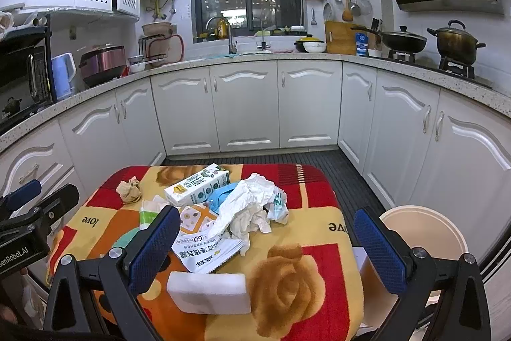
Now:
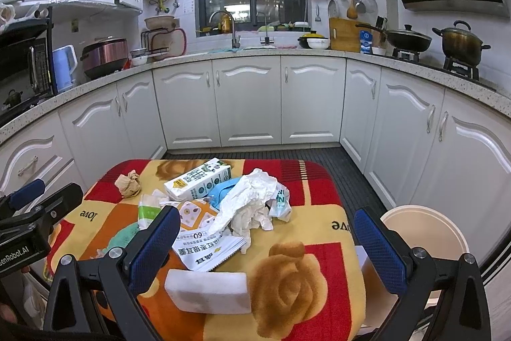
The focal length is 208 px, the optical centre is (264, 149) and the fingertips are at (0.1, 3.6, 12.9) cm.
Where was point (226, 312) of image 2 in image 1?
[226, 313]
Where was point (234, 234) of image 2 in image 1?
[233, 237]
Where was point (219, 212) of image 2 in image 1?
[218, 216]
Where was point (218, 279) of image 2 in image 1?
[218, 281]
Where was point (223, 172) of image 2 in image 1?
[221, 177]
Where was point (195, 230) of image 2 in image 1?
[195, 234]
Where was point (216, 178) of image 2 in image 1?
[215, 183]
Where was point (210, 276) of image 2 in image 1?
[210, 278]
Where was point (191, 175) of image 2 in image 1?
[191, 180]
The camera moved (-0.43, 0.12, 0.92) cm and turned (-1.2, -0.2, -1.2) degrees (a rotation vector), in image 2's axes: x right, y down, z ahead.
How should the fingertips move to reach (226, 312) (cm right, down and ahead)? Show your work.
In image 1: (226, 313)
Lens distortion: too large to triangulate
Depth ≈ 18.4 cm
Right of the camera ≈ -4.4 cm
Down from the camera ≈ 19.0 cm
Offset = (right, down, depth) − fingertips = (-4.4, 19.0, 18.4) − (0.1, 3.6, 12.9) = (-4.5, 15.4, 5.5) cm
Between the fingers? no
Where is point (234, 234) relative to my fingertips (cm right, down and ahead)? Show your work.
In image 1: (233, 237)
Lens distortion: small
With the camera's turn undone = (233, 237) rotated by (1.2, 0.2, 1.2) degrees = (232, 231)
Shift in y = 231 − 234 = -3 px, too small to triangulate
Depth ≈ 25.1 cm
Right of the camera ≈ -3.8 cm
Down from the camera ≈ 11.0 cm
Offset = (right, down, depth) − fingertips = (-3.8, 11.0, 25.1) − (0.1, 3.6, 12.9) = (-3.9, 7.4, 12.2) cm
Between the fingers? no
